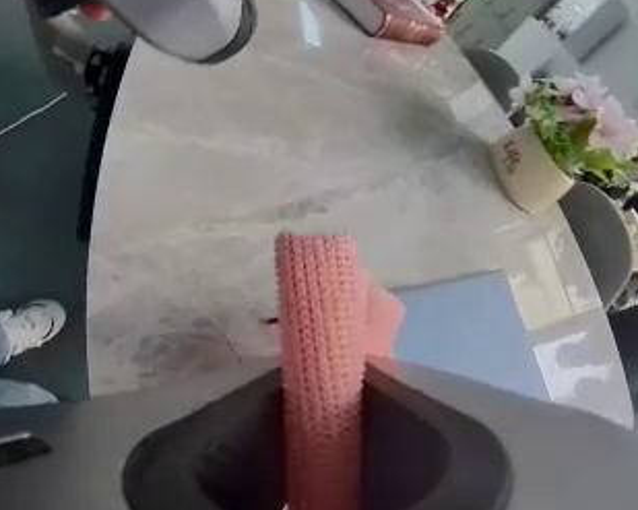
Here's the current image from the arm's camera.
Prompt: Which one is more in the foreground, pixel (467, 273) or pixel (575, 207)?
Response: That would be pixel (467, 273).

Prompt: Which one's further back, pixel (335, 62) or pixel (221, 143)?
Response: Looks like pixel (335, 62).

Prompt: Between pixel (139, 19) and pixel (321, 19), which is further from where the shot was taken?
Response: Farther: pixel (321, 19)

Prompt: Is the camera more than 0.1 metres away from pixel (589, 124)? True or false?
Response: True

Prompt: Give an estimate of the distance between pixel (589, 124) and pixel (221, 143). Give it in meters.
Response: Looks like 0.41 metres.

